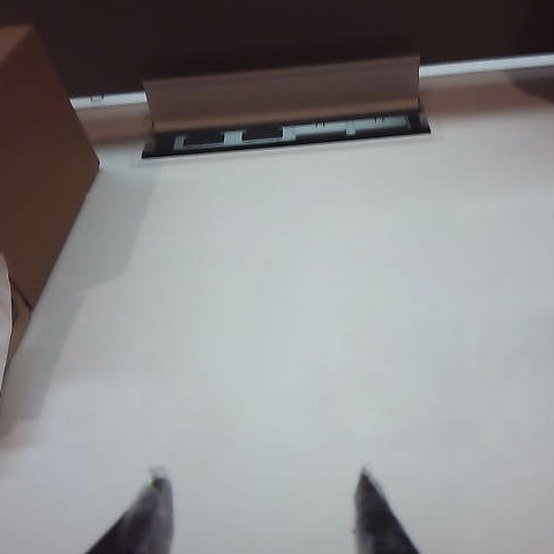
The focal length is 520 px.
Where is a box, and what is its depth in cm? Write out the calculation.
Pixel: (17, 158)
Edges: (19, 27), (19, 342)
Apparent size = 342 − 27 = 315 px
True size ≈ 31.6 cm
Depth = focal length × true size ÷ apparent size = 520 × 31.6 ÷ 315 = 52.2 cm
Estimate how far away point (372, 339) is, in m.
0.458
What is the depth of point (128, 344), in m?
0.474
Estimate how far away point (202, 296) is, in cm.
50.8
